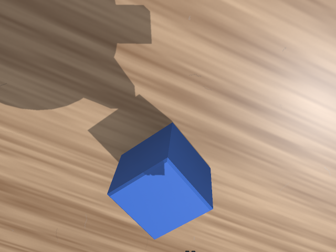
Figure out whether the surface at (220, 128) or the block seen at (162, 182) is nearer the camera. the block seen at (162, 182)
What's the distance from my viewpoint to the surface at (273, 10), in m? 0.131 meters
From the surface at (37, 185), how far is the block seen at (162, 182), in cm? 8.4 centimeters
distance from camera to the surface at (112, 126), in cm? 16.2 centimeters
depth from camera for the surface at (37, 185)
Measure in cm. 18.2 centimeters
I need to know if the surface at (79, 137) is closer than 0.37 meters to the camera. yes
